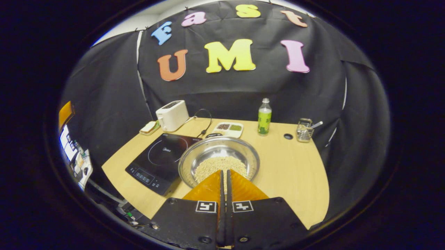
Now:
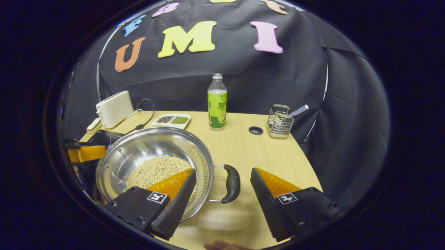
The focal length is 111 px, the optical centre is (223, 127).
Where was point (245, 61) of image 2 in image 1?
[281, 80]
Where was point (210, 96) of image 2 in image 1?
[261, 114]
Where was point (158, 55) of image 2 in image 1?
[207, 70]
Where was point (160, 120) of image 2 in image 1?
[220, 127]
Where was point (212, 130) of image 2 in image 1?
[259, 135]
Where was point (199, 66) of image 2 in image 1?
[244, 83]
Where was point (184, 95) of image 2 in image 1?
[232, 106]
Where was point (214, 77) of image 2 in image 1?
[263, 101]
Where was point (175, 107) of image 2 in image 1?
[225, 116]
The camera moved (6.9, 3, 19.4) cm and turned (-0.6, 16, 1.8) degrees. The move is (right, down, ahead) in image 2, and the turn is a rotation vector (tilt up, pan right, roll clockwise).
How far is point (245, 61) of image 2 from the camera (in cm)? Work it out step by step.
In image 1: (281, 80)
Lens distortion: too large to triangulate
Estimated depth ≈ 49.3 cm
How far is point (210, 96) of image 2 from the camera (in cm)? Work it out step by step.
In image 1: (261, 114)
Lens distortion: too large to triangulate
Estimated depth ≈ 33.1 cm
